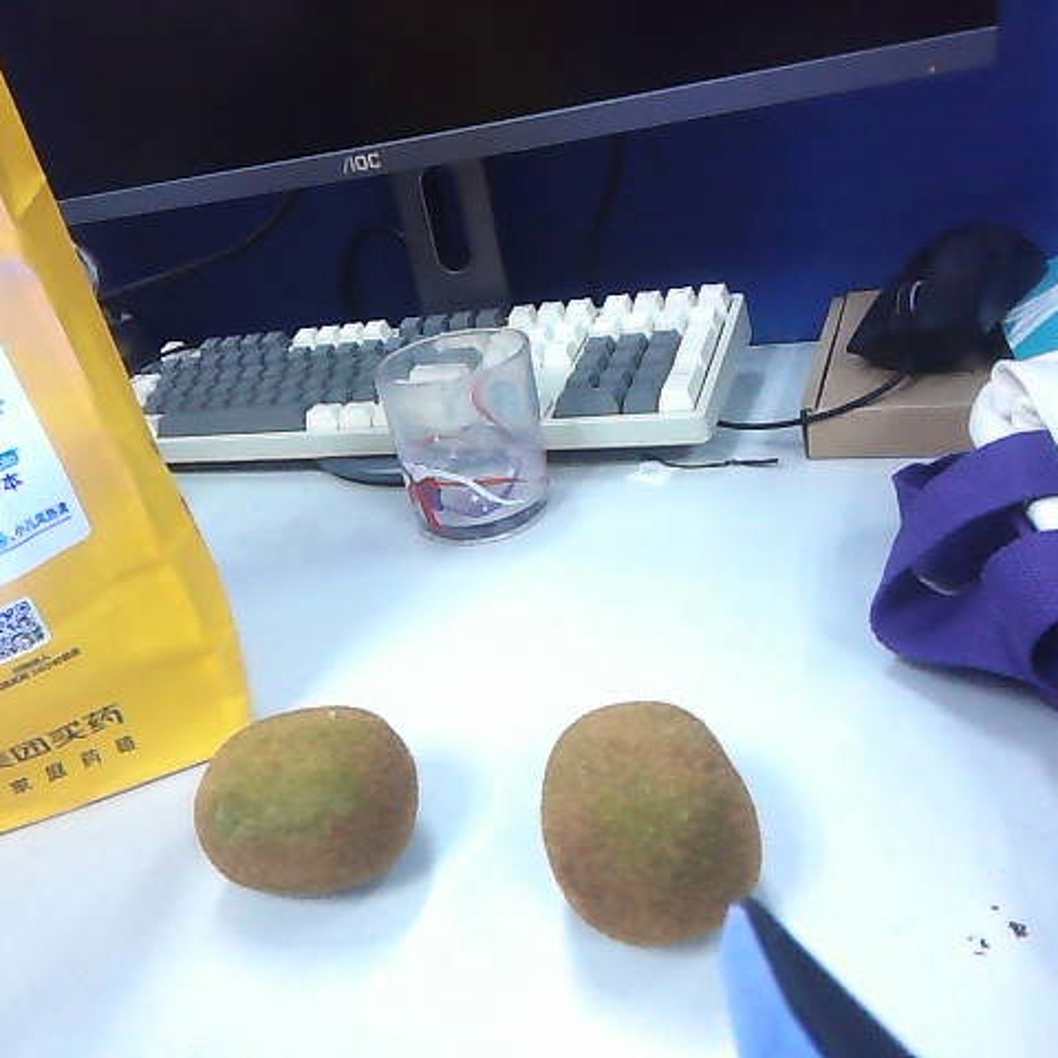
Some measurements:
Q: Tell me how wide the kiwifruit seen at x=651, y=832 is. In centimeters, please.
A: About 5.6cm.
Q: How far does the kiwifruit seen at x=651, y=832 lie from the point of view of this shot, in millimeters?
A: It's roughly 260mm from the lens.
